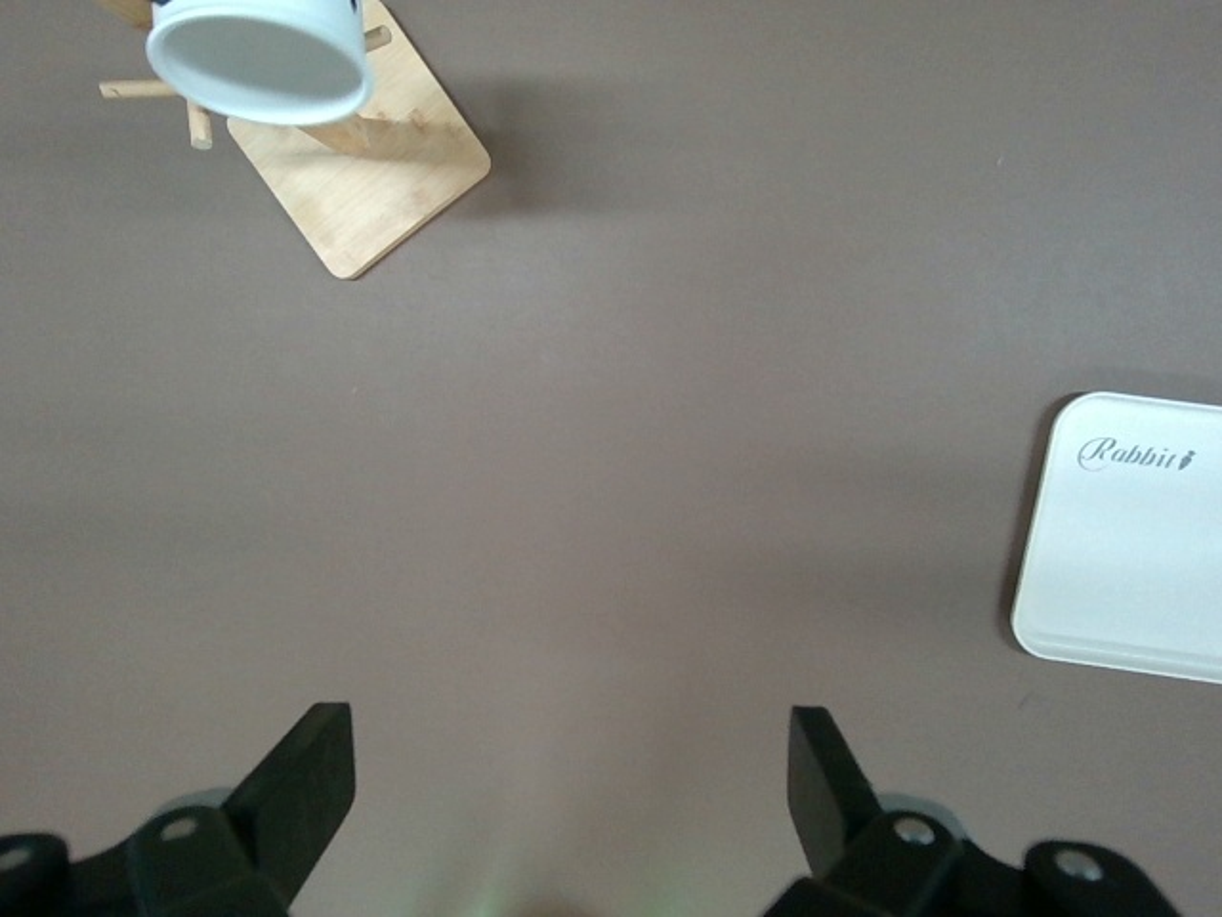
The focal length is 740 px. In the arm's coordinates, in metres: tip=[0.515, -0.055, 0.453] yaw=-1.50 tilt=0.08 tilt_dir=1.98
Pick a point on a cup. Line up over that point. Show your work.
Cup: at (270, 62)
Going straight down, the gripper lands at: (647, 477)
Error right in the picture ≈ -0.156 m
Error up in the picture ≈ 0.226 m
Picture right, in the arm's axes = (cos(yaw), sin(yaw)) = (cos(-1.50), sin(-1.50)) = (0.071, -0.997)
Picture up, in the arm's axes = (-sin(yaw), cos(yaw)) = (0.997, 0.071)
Move = error right · picture right + error up · picture up = -0.156 · (0.071, -0.997) + 0.226 · (0.997, 0.071) = (0.214, 0.172) m
Target = tip + move = (0.515, -0.055) + (0.214, 0.172) = (0.729, 0.117) m
Distance to move = √(0.214² + 0.172²) = 0.275 m
Lined up before the move (within 0.02 m)? 0.275 ≥ 0.02, so no
